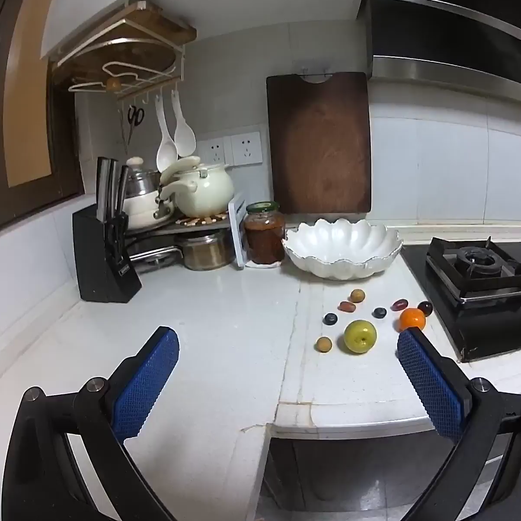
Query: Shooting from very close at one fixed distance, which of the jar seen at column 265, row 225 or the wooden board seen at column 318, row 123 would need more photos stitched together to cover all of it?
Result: The wooden board.
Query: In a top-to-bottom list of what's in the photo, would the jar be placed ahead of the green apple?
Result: Yes.
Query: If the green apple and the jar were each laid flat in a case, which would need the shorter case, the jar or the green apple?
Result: The green apple.
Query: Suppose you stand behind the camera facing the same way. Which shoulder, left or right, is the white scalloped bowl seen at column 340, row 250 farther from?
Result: Left.
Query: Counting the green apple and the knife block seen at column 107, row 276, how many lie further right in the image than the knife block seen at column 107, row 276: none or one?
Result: One.
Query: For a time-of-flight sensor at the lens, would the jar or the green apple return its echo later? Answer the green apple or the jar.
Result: The jar.
